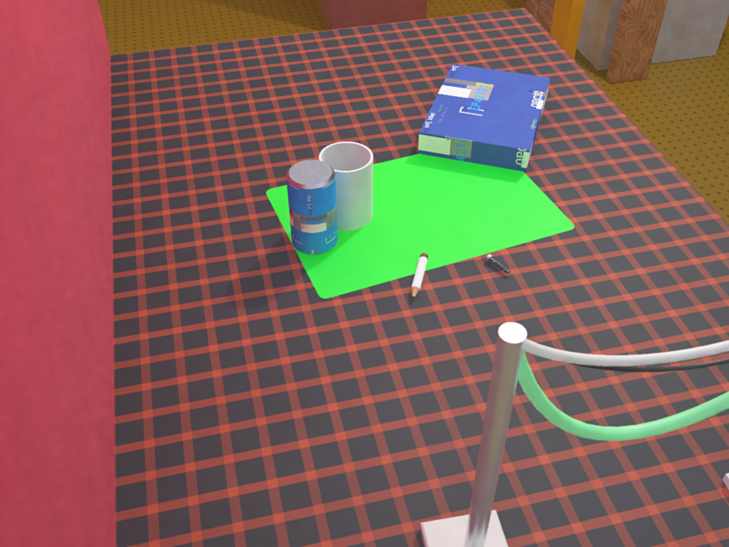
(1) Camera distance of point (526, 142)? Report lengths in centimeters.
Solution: 123.7cm
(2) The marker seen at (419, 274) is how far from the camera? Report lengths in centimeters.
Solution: 105.6cm
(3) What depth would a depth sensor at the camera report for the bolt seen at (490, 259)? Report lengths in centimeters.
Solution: 108.4cm
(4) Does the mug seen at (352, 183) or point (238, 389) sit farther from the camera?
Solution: the mug seen at (352, 183)
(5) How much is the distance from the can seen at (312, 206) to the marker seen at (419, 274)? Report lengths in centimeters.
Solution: 17.0cm
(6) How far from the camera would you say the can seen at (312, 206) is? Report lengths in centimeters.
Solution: 104.1cm
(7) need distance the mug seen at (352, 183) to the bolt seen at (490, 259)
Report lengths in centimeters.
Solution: 22.0cm
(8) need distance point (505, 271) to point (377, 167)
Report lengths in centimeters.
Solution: 31.0cm
